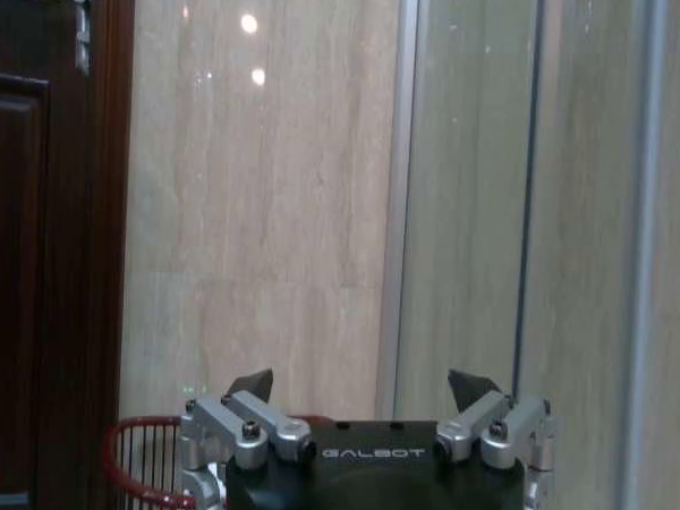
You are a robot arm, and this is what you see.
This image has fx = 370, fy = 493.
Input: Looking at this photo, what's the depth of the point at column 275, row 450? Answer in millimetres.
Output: 135 mm
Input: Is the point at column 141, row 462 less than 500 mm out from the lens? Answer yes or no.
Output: No
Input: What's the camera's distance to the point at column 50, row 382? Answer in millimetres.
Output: 748 mm
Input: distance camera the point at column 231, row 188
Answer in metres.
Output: 0.705 m
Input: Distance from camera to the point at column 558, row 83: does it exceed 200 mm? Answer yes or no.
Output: Yes
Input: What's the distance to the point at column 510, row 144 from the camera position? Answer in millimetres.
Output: 438 mm
